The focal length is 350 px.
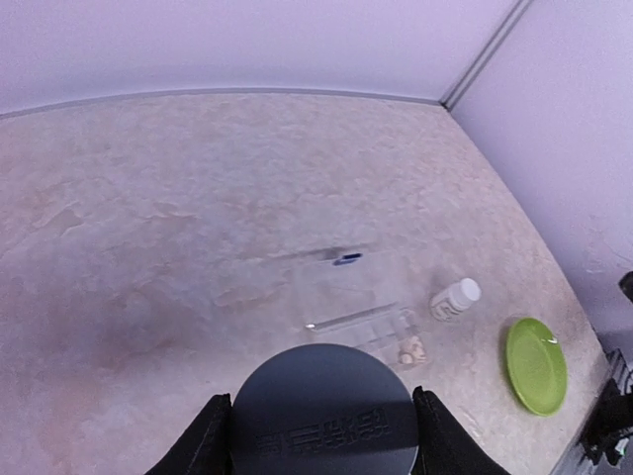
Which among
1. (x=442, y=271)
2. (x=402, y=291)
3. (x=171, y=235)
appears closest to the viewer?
(x=171, y=235)

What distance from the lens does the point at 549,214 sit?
2.197ft

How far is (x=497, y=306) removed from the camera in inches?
17.96

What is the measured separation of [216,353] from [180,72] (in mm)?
407

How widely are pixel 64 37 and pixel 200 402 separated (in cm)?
45.8

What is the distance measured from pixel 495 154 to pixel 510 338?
51.6 cm

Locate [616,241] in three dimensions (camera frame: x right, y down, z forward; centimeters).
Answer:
(61.8, 0.8, 53.8)

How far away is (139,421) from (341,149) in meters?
0.435

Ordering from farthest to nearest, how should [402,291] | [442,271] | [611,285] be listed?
[611,285], [442,271], [402,291]

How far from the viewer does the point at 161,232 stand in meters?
0.331

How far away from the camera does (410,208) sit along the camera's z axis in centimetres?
49.8

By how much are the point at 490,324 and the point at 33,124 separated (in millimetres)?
667

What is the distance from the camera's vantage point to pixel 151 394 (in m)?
0.247

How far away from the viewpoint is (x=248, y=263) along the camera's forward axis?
0.350m

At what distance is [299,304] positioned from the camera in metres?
0.346

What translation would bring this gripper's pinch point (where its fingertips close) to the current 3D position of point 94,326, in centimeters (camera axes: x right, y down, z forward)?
(-19.6, 2.6, 16.1)

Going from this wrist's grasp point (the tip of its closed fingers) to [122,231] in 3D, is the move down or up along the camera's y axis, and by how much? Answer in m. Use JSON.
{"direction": "up", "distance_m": 0.058}

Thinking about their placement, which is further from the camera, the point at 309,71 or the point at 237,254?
the point at 309,71

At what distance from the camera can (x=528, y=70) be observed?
629mm

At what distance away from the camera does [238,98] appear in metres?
0.492

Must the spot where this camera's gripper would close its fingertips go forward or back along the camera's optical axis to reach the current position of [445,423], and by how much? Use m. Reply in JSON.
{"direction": "back", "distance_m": 0.023}

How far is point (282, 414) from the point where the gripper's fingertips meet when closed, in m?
0.017

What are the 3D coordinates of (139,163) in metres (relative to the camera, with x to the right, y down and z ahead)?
(-0.206, -0.086, 0.364)

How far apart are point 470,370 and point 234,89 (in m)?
0.535

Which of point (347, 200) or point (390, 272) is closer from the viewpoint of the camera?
point (390, 272)

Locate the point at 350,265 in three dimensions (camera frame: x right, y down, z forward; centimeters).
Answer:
(3.7, 3.2, 39.8)

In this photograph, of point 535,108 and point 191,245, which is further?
point 535,108
